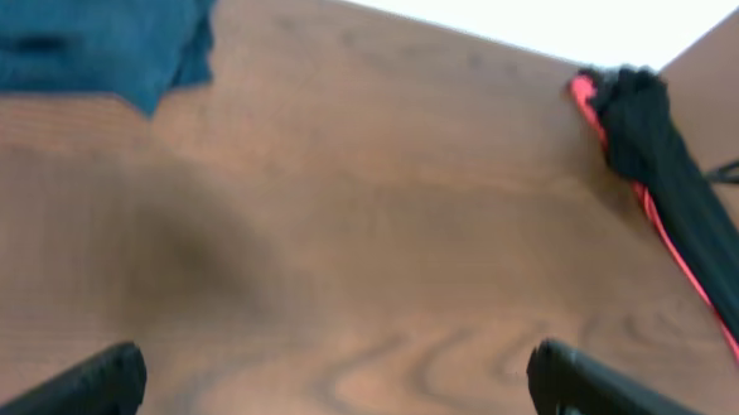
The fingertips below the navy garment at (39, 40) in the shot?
yes
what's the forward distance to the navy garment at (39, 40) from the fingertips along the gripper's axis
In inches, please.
approx. 12.0 in
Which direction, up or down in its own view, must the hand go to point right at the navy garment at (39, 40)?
up
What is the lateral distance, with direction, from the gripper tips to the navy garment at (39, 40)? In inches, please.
left by 10.0 in
